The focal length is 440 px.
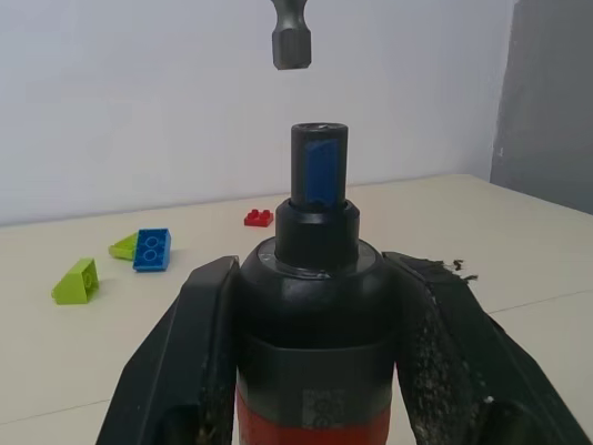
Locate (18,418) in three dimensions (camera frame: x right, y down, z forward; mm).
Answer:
(-167, 118, 251)

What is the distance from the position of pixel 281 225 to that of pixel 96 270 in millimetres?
371

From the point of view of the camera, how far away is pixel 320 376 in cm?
8.0

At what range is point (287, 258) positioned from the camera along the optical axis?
85 mm

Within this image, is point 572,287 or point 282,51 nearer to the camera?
point 282,51

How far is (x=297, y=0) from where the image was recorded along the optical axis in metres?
0.079

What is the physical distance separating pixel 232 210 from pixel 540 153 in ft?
1.660

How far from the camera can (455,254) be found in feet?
1.541

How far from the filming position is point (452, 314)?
69 mm

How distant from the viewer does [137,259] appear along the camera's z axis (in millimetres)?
437

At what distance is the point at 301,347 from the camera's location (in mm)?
79

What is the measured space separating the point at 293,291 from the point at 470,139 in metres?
0.787

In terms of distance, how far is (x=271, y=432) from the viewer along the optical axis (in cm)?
8.6

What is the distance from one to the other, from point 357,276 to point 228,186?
23.18 inches

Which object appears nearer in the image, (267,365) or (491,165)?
(267,365)

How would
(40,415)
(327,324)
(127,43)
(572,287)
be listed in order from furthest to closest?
(127,43), (572,287), (40,415), (327,324)

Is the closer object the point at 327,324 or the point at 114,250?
the point at 327,324

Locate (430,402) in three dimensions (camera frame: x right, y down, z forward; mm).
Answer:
(22, 29, 71)

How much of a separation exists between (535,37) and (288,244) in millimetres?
784

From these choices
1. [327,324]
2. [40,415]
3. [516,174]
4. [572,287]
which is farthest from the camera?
[516,174]

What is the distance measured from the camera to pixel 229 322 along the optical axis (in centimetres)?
7.9

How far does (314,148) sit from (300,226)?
0.048ft

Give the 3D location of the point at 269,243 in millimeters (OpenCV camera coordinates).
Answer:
(-6, 5, 94)
